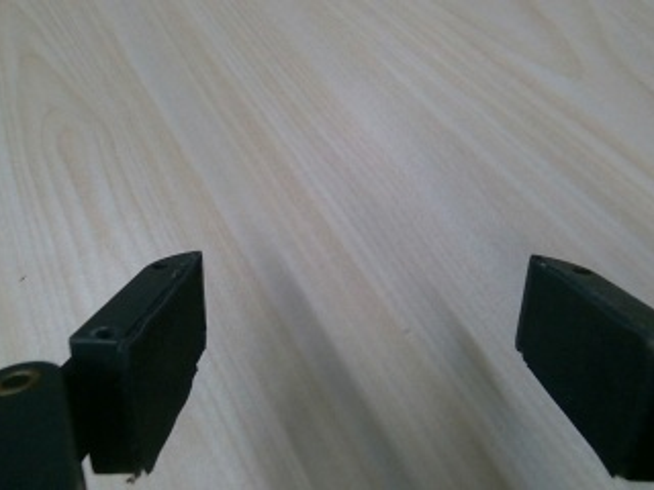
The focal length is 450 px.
- Estimate depth: the spot at (434, 395).
- ~12.0 cm.
- Tell me how much more distant the spot at (90, 125) is than the spot at (272, 227).
- ~2.5 cm.
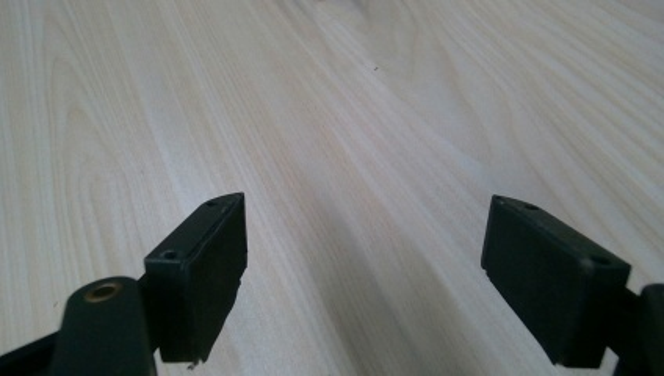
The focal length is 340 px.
- Estimate depth: the spot at (461, 149).
- ~15.4 cm.
- Tell me how much more distant the spot at (296, 157) is than the spot at (392, 361).
- ~3.5 cm.
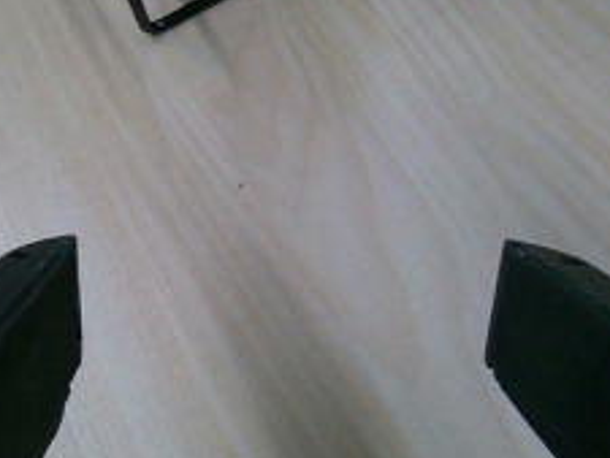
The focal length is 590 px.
- Estimate depth: the spot at (58, 353).
- ~8.4 cm.
- Tell me how much more distant the spot at (600, 50) is than the spot at (586, 283).
- ~10.5 cm.
